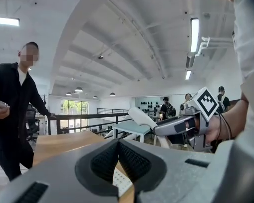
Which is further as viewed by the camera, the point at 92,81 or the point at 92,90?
the point at 92,90

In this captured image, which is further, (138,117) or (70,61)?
(70,61)

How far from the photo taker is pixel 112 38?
2224 millimetres

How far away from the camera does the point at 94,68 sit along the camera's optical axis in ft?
14.079

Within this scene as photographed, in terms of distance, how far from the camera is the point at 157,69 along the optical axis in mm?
4480

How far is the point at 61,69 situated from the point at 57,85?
218.0 centimetres

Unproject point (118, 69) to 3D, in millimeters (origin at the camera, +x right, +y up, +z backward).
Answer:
(-511, 2028, -4623)

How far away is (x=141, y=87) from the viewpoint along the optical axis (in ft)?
18.995

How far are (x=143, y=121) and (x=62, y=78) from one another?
22.145 feet

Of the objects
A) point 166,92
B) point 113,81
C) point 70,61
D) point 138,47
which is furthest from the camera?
point 113,81

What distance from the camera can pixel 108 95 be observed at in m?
6.417

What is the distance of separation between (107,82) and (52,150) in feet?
20.446

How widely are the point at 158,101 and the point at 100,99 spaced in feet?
16.079

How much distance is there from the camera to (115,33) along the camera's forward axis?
2034 millimetres

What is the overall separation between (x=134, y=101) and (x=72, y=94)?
5.332 meters

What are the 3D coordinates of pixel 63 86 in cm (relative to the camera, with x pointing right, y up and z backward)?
(-538.0, 134.4, -506.9)

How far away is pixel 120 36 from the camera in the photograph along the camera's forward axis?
215.1 centimetres

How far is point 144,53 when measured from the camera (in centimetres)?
310.1

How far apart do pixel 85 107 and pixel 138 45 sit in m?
5.942

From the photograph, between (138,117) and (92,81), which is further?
(92,81)

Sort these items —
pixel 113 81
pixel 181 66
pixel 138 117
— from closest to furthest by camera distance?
pixel 138 117
pixel 181 66
pixel 113 81

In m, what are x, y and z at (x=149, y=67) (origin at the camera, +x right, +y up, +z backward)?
(1.364, 2.037, -4.263)

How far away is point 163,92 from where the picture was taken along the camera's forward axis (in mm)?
5172
